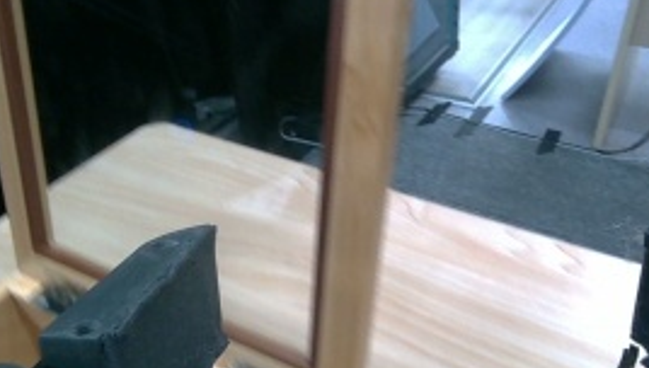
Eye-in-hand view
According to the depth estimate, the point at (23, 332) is 33 centimetres from the camera.
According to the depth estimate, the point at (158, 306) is 8 centimetres from the camera.
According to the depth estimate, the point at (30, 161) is 30 centimetres from the camera.
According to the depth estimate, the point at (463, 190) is 146 centimetres from the camera.
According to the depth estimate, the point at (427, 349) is 33 centimetres from the camera.
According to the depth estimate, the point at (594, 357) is 31 centimetres from the camera.
